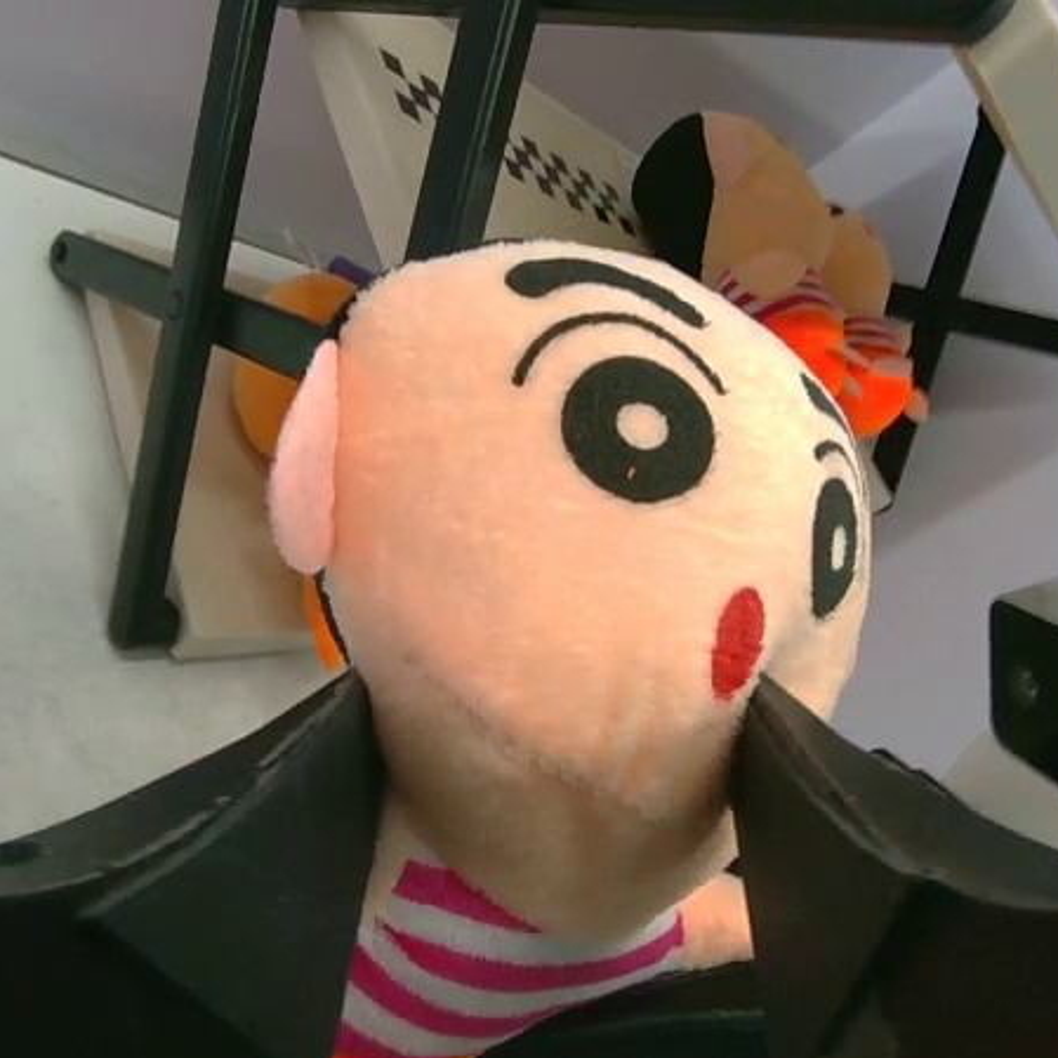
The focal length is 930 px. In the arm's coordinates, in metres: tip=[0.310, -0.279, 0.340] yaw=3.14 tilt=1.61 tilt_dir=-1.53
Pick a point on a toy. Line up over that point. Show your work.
Toy: pixel (569, 493)
Where the gripper would land: (562, 682)
Error right in the picture ≈ -0.030 m
Error up in the picture ≈ -0.003 m
Picture right, in the arm's axes = (cos(yaw), sin(yaw)) = (cos(3.14), sin(3.14)) = (-1.000, 0.002)
Picture up, in the arm's axes = (-sin(yaw), cos(yaw)) = (-0.002, -1.000)
Move = error right · picture right + error up · picture up = -0.030 · (-1.000, 0.002) + (-0.003) · (-0.002, -1.000) = (0.030, 0.003) m
Target = tip + move = (0.310, -0.279) + (0.030, 0.003) = (0.340, -0.276) m
Distance to move = √(0.030² + 0.003²) = 0.030 m
Lined up before the move (within 0.02 m)? 0.030 ≥ 0.02, so no
